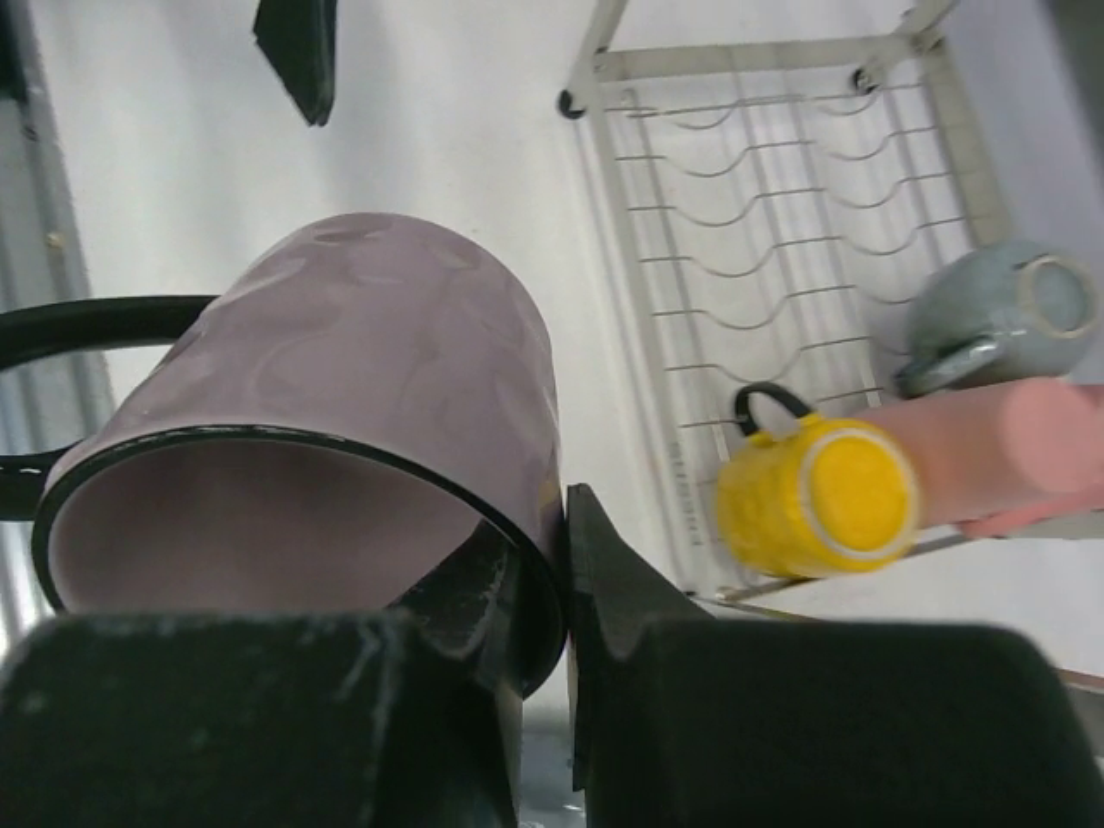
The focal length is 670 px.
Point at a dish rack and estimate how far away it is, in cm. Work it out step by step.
Pixel: (790, 181)
Edges: (619, 313), (1008, 217)
Span in pixels = sqrt((1008 - 619)^2 + (313 - 217)^2) = 401 px
Actual span: about 30.0 cm
Depth = focal length * actual span / span in pixels = 670 * 30.0 / 401 = 50.1 cm
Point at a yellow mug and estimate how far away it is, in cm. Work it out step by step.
Pixel: (818, 501)
Edges: (722, 468), (919, 508)
Span in pixels = sqrt((919 - 722)^2 + (508 - 468)^2) = 201 px
Actual span: about 11.1 cm
Depth = focal length * actual span / span in pixels = 670 * 11.1 / 201 = 37.0 cm
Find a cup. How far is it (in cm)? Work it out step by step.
Pixel: (991, 449)
Edges: (972, 389), (997, 511)
Span in pixels = sqrt((997 - 972)^2 + (511 - 389)^2) = 125 px
Actual span: about 6.5 cm
Depth = focal length * actual span / span in pixels = 670 * 6.5 / 125 = 34.8 cm
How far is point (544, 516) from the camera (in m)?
0.111
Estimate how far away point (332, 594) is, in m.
0.149
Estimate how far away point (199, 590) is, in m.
0.133
